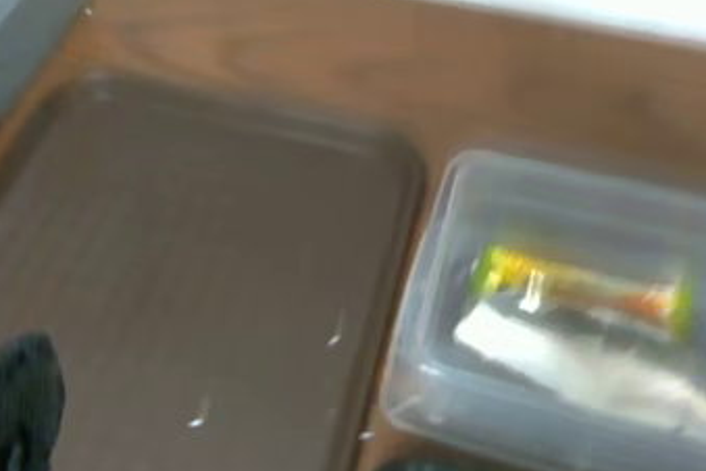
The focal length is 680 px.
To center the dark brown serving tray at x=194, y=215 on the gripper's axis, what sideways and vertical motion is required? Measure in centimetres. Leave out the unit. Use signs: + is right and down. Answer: -13.6, 16.9
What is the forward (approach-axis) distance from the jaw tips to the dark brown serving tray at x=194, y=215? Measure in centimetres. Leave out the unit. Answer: 33.8
